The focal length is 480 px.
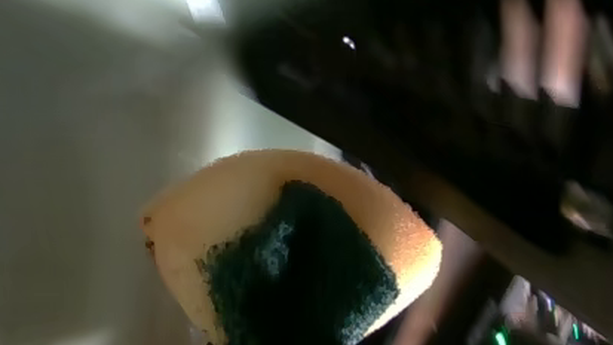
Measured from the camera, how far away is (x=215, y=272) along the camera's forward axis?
0.231ft

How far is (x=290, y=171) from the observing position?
0.260 feet

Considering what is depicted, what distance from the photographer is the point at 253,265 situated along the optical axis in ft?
0.233

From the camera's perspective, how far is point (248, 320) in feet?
0.224

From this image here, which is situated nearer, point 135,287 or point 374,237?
point 374,237

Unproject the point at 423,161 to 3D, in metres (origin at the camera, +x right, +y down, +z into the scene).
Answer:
(0.017, -0.002, 0.074)

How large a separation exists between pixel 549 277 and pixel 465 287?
31.0 cm

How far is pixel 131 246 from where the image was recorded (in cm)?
9.8

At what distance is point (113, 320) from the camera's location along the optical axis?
101mm

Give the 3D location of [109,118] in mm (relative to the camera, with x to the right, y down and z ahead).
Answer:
(-36, -10, 85)

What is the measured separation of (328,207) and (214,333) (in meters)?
0.025

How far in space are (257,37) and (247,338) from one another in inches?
1.99

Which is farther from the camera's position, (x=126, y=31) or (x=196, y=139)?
(x=196, y=139)

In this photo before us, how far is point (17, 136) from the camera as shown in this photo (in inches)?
2.84

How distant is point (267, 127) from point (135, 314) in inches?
2.11

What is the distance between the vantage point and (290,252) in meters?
0.073

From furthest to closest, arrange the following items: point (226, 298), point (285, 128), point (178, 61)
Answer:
point (285, 128) > point (178, 61) > point (226, 298)

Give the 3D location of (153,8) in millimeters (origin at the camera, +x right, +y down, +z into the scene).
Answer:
(-27, -29, 84)

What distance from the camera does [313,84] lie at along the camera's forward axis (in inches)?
3.17

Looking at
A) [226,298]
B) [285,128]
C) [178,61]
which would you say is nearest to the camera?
[226,298]

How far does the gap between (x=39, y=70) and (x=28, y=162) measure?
1.5 cm

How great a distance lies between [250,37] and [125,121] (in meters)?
0.028
